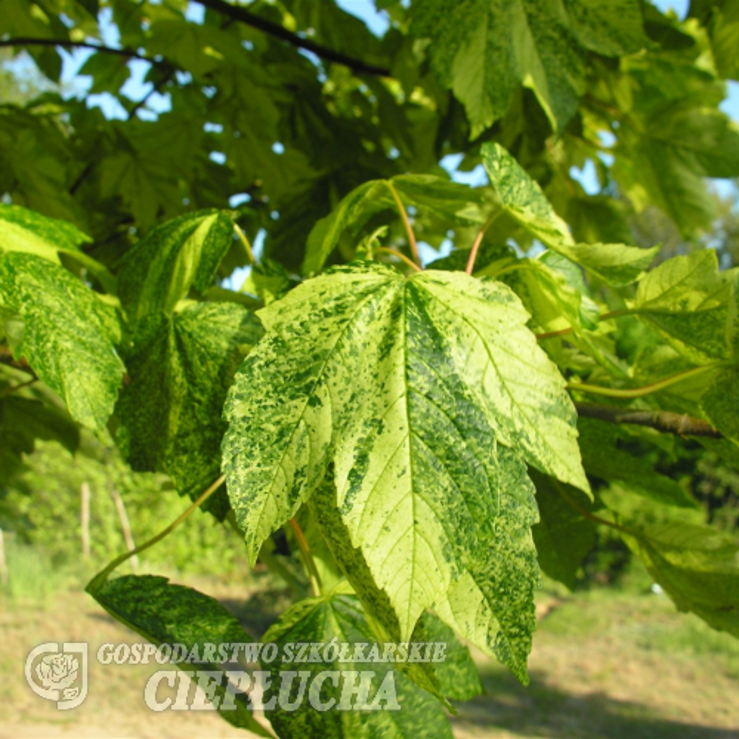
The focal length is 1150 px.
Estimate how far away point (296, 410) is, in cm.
45.1
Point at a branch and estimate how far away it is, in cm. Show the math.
Pixel: (651, 420)
Edge pixels: (575, 407), (723, 435)
Size in pixels = √((723 − 575)² + (435 − 407)²) = 151 px
Actual size ≈ 7.0 cm
Distance from the camera = focal length × actual size ÷ size in pixels = 1150 × 7.0 ÷ 151 = 53.3 cm
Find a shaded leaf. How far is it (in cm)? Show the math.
Pixel: (184, 393)
Edge pixels: (164, 472), (206, 303)
Size in pixels = √((206 − 164)² + (472 − 303)²) = 174 px
Actual size ≈ 8.0 cm
Distance from the camera = focal length × actual size ÷ size in pixels = 1150 × 8.0 ÷ 174 = 52.9 cm
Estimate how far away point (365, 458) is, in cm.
44.2
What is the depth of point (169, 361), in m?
0.541
